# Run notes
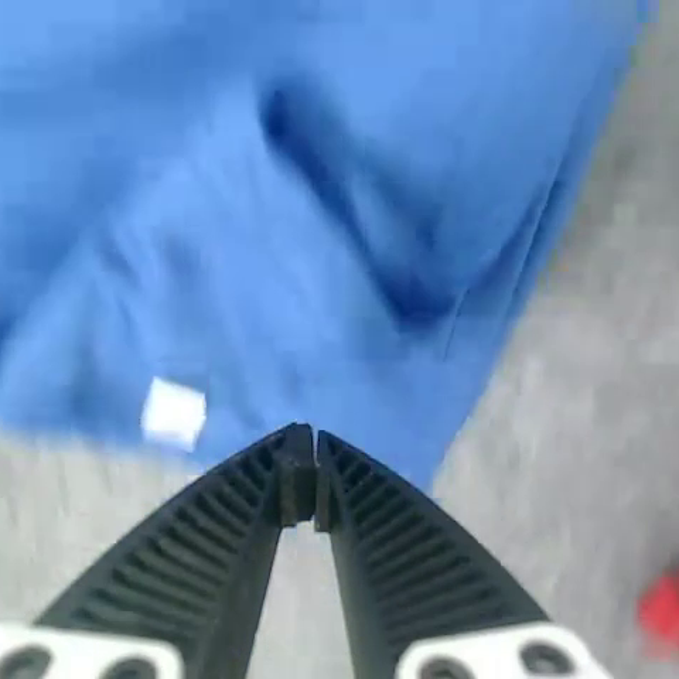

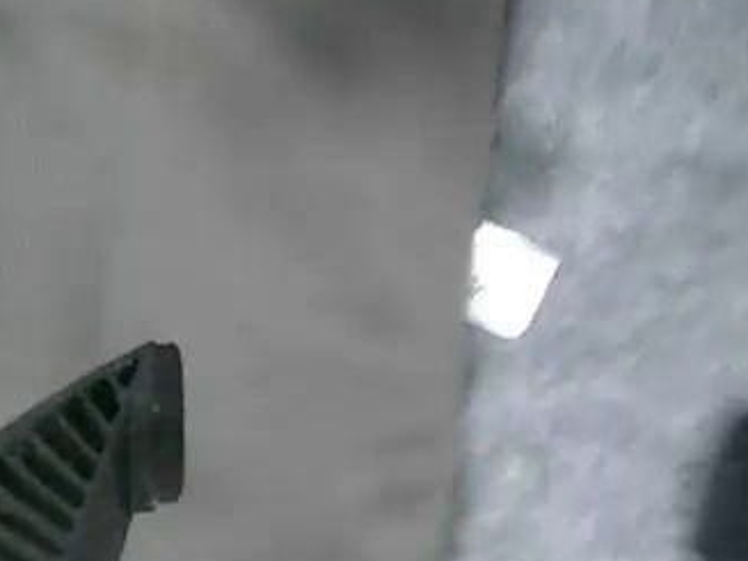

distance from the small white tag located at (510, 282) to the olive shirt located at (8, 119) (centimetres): 10
